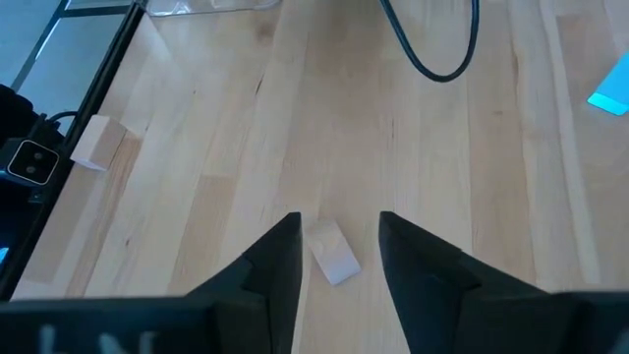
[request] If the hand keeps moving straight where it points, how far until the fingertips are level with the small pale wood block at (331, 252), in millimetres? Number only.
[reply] 141
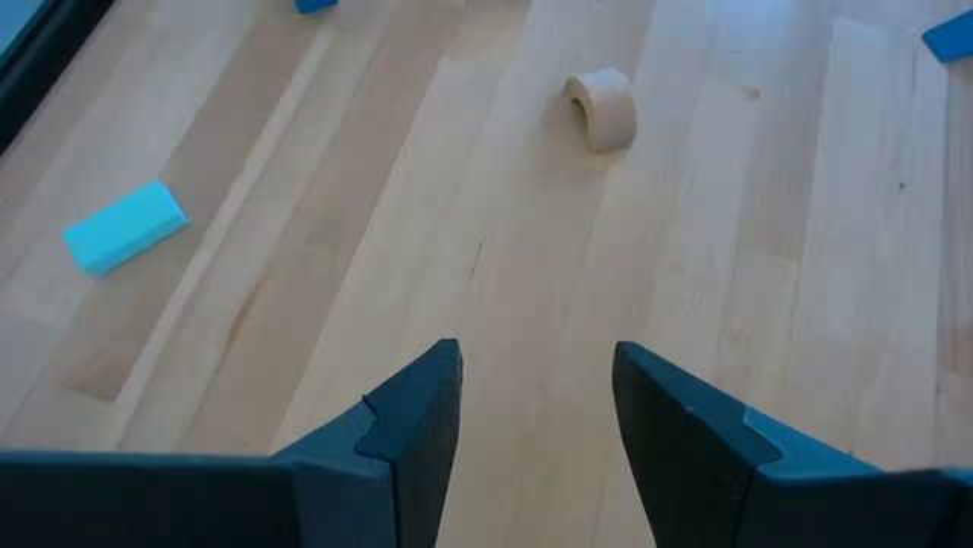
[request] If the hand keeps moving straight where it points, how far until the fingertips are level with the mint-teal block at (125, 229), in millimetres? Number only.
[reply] 192
